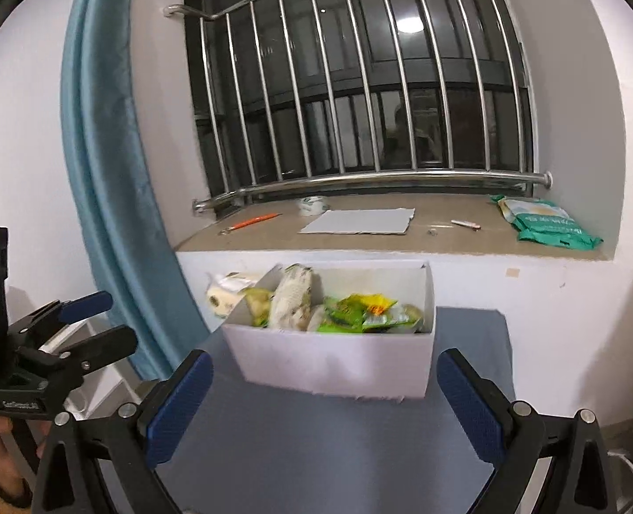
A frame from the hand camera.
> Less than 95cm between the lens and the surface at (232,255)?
yes
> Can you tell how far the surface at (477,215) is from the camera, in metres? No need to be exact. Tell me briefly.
Along the camera's viewing axis, the surface at (477,215) is 0.64m out.
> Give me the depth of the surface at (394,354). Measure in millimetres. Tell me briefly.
The camera sees the surface at (394,354) at a depth of 291mm.
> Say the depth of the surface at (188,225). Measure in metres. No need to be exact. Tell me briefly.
From the viewpoint of this photo, the surface at (188,225) is 0.89m away.
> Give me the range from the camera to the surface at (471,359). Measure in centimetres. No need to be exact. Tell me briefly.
The range from the camera to the surface at (471,359) is 36cm.
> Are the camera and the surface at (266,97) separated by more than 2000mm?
no
